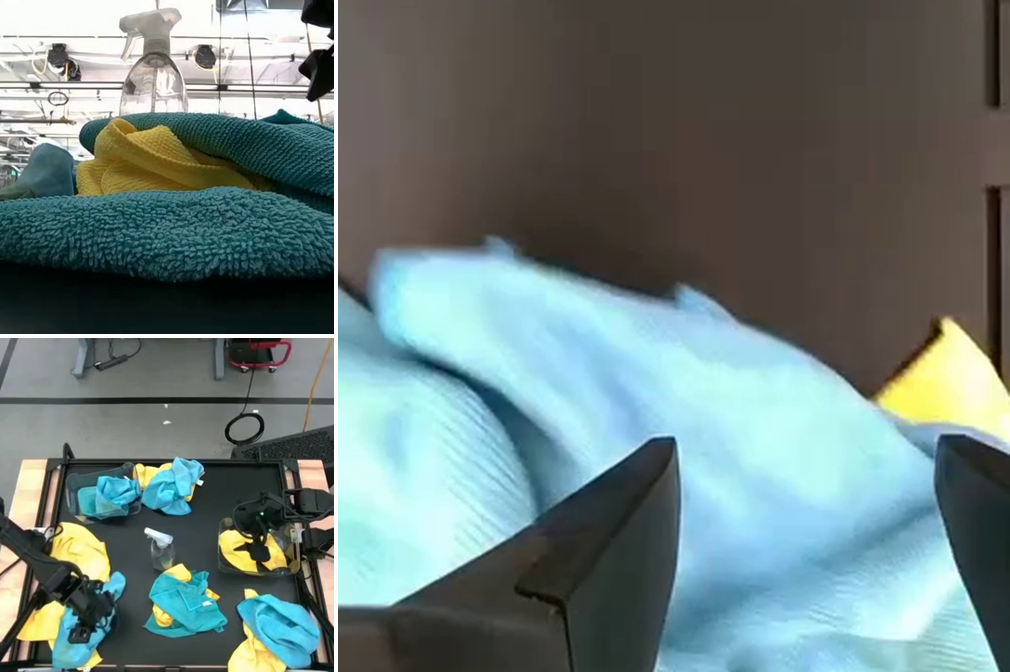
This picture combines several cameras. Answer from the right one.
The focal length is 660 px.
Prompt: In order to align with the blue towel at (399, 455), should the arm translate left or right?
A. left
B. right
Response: A.

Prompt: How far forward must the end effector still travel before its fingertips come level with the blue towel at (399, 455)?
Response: 20 millimetres

